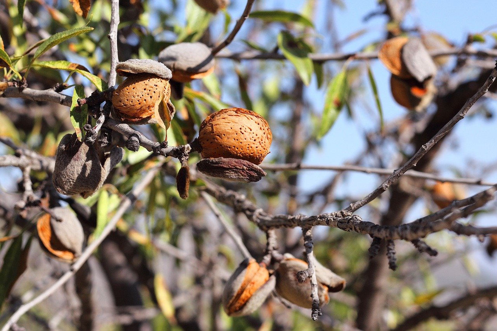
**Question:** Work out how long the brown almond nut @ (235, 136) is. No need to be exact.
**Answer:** 30 mm

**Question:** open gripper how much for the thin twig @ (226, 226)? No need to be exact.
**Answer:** 3 mm

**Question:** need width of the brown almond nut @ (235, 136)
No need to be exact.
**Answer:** 20 mm

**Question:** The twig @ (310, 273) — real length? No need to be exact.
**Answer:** 37 mm

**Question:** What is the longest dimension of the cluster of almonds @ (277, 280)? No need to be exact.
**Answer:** 56 mm

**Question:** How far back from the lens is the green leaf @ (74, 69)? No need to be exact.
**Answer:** 300 mm

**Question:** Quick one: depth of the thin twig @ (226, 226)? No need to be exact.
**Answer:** 357 mm

